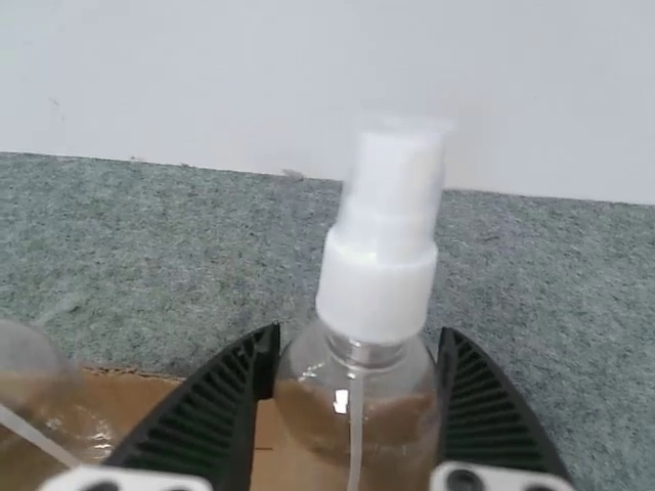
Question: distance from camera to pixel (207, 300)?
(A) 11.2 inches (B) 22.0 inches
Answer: (A) 11.2 inches

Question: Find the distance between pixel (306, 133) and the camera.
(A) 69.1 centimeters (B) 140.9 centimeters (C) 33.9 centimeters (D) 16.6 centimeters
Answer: (C) 33.9 centimeters

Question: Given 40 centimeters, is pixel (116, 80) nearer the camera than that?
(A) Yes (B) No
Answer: (A) Yes

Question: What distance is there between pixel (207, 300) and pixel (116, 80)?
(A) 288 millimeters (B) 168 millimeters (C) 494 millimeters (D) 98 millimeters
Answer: (B) 168 millimeters

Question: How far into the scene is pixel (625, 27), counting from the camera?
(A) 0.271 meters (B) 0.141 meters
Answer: (A) 0.271 meters

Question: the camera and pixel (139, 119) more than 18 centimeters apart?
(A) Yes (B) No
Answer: (A) Yes

